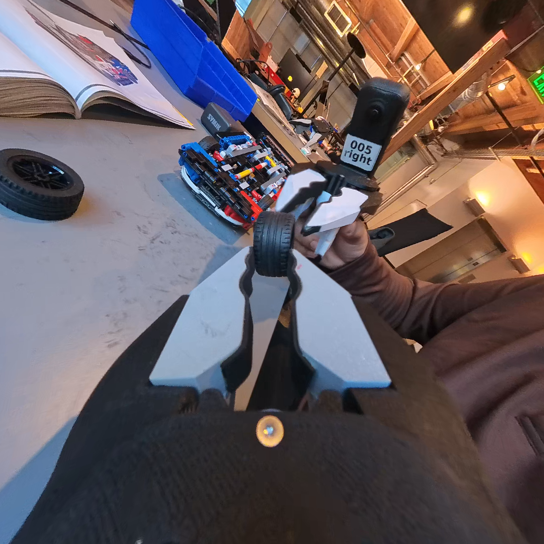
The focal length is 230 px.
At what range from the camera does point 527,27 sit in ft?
8.53

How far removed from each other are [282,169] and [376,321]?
1.360 feet

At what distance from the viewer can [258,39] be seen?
10.661 ft

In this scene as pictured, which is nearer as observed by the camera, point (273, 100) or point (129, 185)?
point (129, 185)

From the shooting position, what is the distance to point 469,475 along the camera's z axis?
0.05 metres

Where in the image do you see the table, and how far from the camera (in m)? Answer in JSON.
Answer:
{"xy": [103, 265], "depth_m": 0.165}

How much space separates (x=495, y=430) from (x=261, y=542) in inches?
10.73

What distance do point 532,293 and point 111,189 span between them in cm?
48.6

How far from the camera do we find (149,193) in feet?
0.80

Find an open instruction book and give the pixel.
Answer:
(59, 73)

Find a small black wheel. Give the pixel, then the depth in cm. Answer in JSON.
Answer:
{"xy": [273, 241], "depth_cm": 13.2}

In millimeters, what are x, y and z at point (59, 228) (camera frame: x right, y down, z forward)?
(-149, -31, 159)

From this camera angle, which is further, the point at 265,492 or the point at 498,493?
the point at 498,493

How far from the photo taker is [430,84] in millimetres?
4994

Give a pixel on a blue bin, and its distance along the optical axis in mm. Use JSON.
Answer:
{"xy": [191, 55], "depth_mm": 494}

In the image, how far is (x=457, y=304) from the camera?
361mm

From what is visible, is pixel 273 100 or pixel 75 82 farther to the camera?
pixel 273 100

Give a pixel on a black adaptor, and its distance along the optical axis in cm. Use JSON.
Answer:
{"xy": [214, 122], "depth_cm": 48.3}

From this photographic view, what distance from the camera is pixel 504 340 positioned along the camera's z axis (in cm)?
25.5

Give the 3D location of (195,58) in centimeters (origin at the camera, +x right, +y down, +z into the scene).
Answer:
(-16.5, -45.9, 49.0)

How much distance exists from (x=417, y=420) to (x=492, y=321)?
33.3cm

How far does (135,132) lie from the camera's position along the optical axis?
0.30 m
